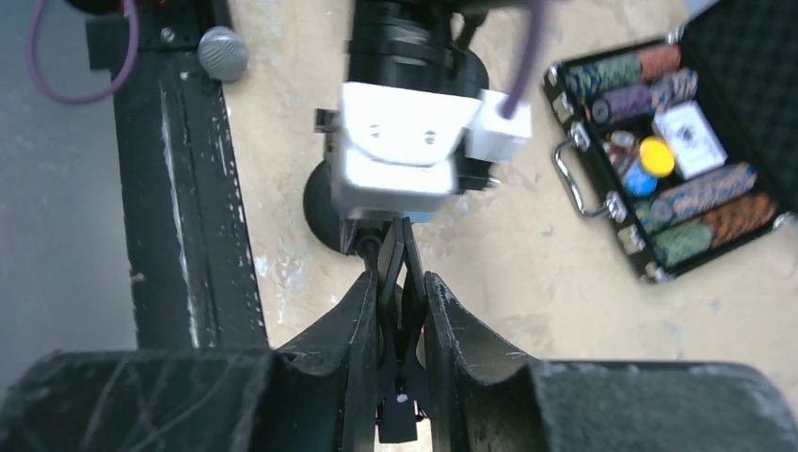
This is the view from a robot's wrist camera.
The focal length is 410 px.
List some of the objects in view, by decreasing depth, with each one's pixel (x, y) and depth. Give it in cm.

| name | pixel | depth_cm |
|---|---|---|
| black poker chip case | [685, 140] | 53.2 |
| yellow round button | [657, 158] | 51.7 |

